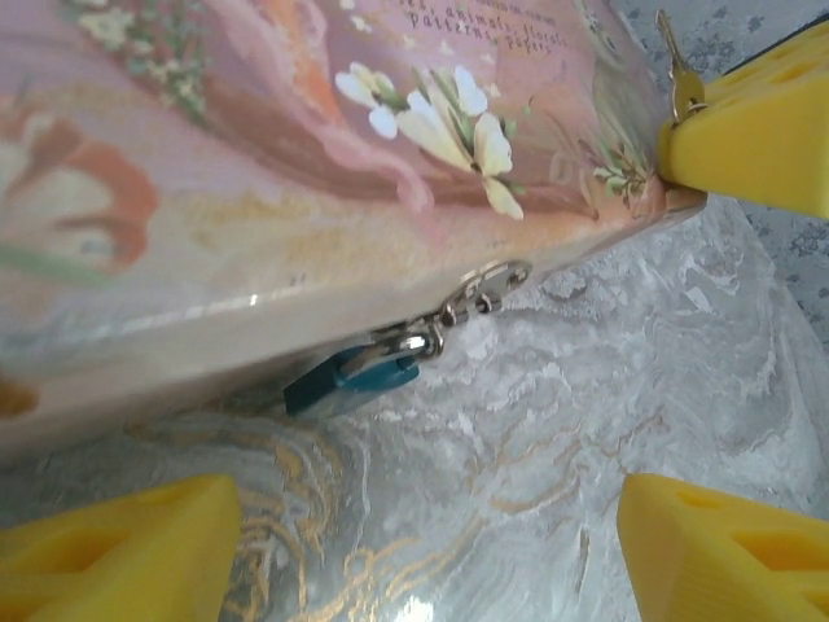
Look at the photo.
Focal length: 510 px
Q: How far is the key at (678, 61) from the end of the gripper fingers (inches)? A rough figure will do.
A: approx. 5 inches
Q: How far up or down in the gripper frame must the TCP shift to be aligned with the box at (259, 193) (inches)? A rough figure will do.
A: 2 inches up
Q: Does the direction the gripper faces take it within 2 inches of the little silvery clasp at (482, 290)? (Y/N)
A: Y
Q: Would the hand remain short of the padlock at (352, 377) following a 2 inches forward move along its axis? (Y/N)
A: N
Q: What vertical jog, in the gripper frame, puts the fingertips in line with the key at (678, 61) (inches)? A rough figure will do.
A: 3 inches up
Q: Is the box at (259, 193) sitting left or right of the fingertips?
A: left
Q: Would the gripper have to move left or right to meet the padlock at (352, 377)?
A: left
